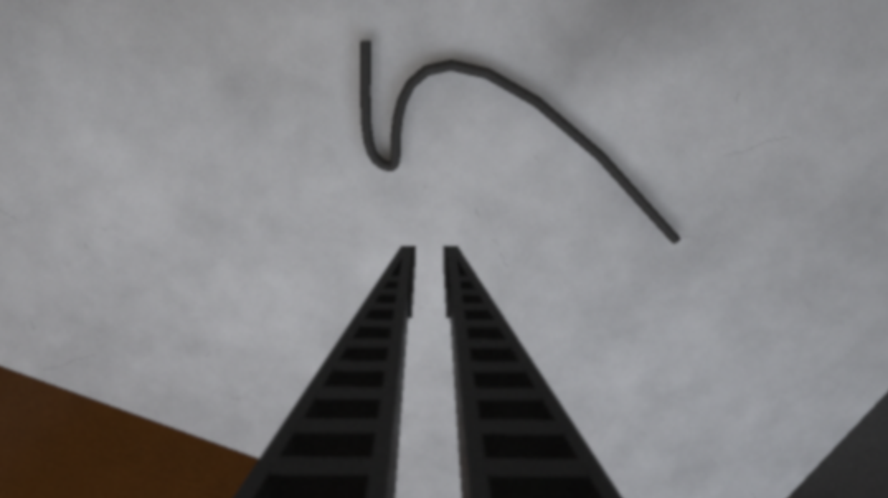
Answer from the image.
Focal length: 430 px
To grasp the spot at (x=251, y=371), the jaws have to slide left.
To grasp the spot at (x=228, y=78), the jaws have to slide left.
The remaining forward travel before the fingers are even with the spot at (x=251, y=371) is 2.6 inches.
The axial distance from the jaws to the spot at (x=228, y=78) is 3.0 inches.
